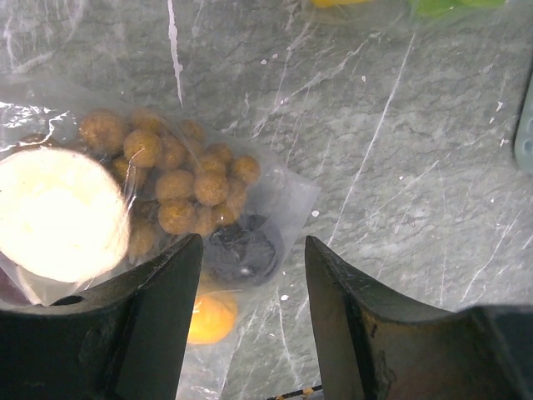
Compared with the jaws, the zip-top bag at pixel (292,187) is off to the right.
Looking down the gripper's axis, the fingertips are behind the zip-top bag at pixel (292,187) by 126 mm.
